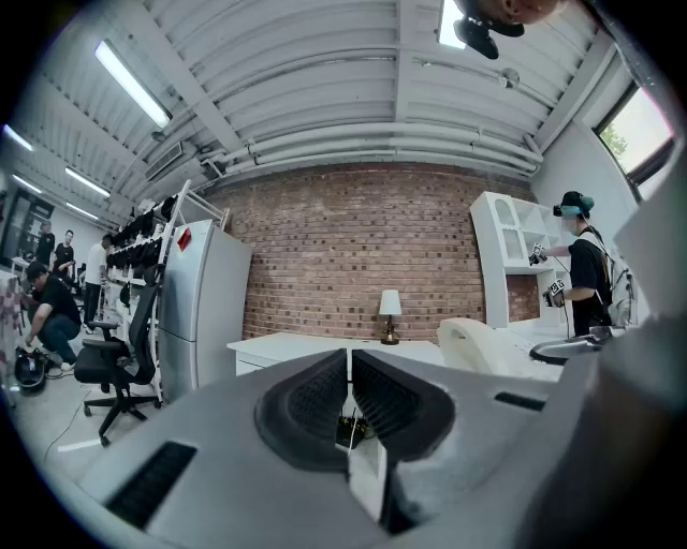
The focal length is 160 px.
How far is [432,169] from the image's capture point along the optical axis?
1.46 metres

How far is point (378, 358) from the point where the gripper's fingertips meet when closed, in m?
0.03

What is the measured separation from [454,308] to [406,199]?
41.87 inches

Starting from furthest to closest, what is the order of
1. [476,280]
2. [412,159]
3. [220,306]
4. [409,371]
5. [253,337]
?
1. [412,159]
2. [253,337]
3. [476,280]
4. [220,306]
5. [409,371]

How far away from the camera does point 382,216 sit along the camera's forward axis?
1403 millimetres

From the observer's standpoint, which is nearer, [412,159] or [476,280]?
[476,280]

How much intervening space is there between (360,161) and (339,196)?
53.6 centimetres

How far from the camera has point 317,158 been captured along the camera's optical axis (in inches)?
57.26

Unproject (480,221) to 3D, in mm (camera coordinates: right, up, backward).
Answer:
(1157, 443, -1125)

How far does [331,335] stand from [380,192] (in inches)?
54.17

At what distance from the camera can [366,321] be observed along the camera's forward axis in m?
1.24

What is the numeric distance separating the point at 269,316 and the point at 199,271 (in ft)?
2.28

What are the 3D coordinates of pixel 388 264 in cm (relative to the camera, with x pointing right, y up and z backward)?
(34.7, 6.9, -130.8)

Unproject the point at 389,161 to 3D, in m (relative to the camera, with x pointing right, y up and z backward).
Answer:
(0.472, 1.221, -1.537)

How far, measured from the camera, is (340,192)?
1.51 metres

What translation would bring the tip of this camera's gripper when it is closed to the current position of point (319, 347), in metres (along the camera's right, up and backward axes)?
(-0.171, -0.410, -0.822)

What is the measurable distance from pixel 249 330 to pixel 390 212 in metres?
1.70

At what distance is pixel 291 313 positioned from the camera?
4.327 ft

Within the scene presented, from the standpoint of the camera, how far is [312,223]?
1471 mm

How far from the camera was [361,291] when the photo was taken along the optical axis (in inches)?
50.79

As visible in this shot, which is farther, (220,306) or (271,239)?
(271,239)

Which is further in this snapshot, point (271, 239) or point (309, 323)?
point (271, 239)

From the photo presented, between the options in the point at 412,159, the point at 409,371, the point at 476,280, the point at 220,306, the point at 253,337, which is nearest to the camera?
the point at 409,371

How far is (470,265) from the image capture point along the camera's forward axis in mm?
1216

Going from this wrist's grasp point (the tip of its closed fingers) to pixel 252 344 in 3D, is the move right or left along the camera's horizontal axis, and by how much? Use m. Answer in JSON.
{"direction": "left", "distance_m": 0.556}

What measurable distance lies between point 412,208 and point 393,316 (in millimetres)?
992

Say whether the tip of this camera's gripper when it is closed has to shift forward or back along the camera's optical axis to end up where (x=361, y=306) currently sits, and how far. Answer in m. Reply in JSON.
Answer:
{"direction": "forward", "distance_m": 1.156}
